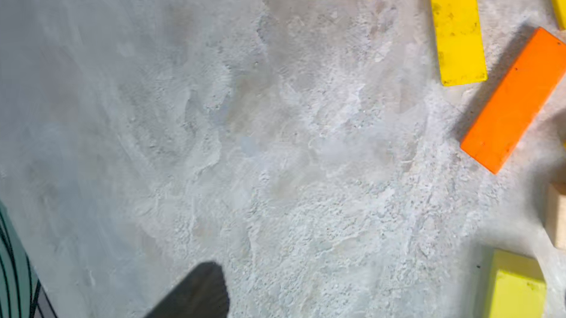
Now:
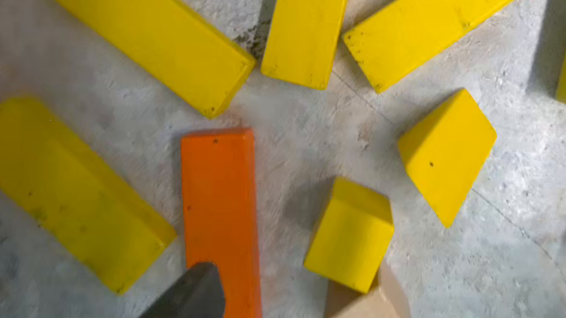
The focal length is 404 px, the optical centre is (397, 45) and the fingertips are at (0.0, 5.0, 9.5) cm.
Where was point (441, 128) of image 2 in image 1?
out of view
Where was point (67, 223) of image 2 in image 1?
[447, 25]
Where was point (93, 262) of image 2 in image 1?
[443, 56]
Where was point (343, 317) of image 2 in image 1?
out of view
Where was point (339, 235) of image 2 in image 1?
out of view
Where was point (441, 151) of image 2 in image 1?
out of view
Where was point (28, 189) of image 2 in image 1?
out of view
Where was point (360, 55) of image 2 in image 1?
out of view
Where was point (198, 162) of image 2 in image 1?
[540, 47]
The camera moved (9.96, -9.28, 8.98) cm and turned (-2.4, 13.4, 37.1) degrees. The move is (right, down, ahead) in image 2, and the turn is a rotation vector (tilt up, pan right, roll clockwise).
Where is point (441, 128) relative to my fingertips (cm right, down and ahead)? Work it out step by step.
In image 1: out of view, so can't triangulate
Estimated depth ≈ 17.3 cm
Right of the camera ≈ 1.9 cm
Down from the camera ≈ 3.3 cm
Offset = (right, down, depth) - fingertips = (1.9, 3.3, 17.3) - (0.0, 5.0, 9.5) = (1.9, -1.7, 7.8) cm
Between the fingers? no
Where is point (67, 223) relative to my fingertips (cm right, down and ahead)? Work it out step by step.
In image 1: (447, 25)
Lens distortion: small
Corrected for the turn = (447, 25) rotated by (2.4, -13.4, -37.1) degrees = (331, 12)
Parallax in x = 331 - 67 = 264 px
Pixels from centre = 331 - 397 = -66 px
Depth = (focal length × move right - pixels from centre × move ahead) / parallax = (404 × 9.96 - (-66) × 8.98) / 264 = (4023.84 - (-592.68)) / 264 = 4616.52 / 264 = 17.5 cm
Right of the camera ≈ -14.3 cm
Down from the camera ≈ 7.2 cm
Offset = (right, down, depth) - fingertips = (-14.3, 7.2, 17.5) - (0.0, 5.0, 9.5) = (-14.3, 2.2, 8.0) cm
Between the fingers? no
